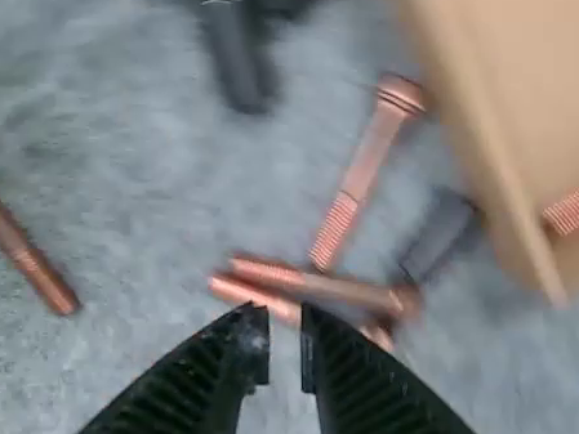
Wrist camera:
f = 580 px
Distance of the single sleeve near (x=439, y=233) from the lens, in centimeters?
about 23.6 centimeters
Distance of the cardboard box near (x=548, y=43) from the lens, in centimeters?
about 22.4 centimeters
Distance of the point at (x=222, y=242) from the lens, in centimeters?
about 22.8 centimeters
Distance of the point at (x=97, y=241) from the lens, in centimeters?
about 22.0 centimeters
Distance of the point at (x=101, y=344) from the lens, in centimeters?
about 23.0 centimeters
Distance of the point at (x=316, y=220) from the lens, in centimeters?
about 23.2 centimeters
